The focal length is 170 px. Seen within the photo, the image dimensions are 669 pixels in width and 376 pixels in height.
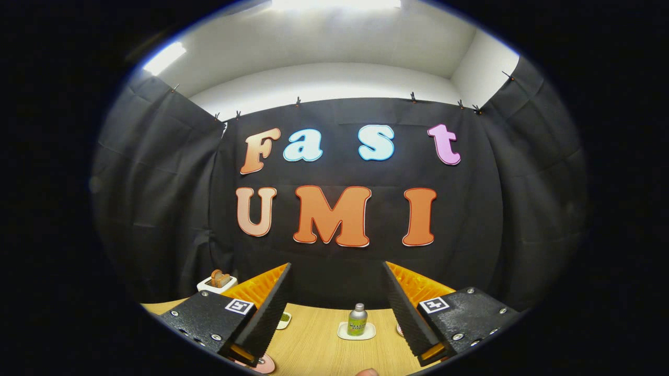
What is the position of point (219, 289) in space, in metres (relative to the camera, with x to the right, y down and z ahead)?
(-0.460, 0.418, 0.439)

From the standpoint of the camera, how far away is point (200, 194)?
2.915 feet

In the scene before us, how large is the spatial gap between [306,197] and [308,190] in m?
0.04

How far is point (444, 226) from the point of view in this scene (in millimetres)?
685

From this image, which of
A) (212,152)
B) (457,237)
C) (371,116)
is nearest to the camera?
(457,237)

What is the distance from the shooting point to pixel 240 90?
1217 millimetres

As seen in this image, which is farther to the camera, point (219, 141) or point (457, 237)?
point (219, 141)

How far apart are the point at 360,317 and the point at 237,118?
5.390ft

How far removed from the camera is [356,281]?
0.71 m

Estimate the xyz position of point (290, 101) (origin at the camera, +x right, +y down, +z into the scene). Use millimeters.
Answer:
(-347, -778, 1035)

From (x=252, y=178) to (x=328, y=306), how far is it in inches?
37.00

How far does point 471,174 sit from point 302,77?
1484mm

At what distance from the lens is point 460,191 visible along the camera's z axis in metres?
0.70

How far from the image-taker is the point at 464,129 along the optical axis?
29.37 inches

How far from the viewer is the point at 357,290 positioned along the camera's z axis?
702mm

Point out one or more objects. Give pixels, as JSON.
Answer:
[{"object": "table", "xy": [313, 348]}, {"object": "small white dish", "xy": [284, 320]}]

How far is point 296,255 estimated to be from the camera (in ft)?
2.62

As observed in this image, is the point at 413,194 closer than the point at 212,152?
Yes
